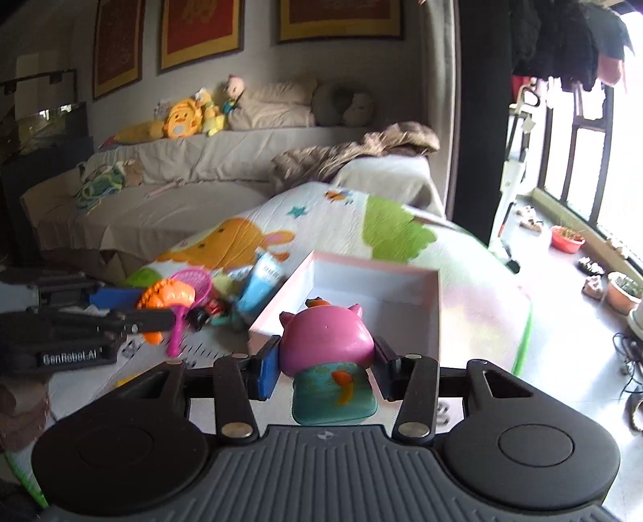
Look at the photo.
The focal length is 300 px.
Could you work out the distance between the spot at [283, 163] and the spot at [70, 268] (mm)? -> distance from the spot at [283, 163] to the spot at [70, 268] is roughly 1362 mm
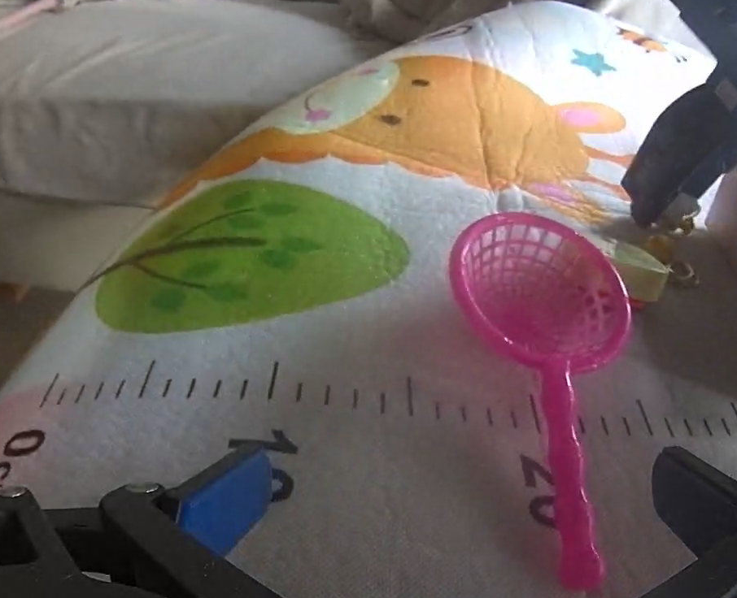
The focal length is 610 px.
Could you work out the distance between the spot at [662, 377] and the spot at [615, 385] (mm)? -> distance from the spot at [662, 377] to the spot at [615, 385] is roughly 28 mm
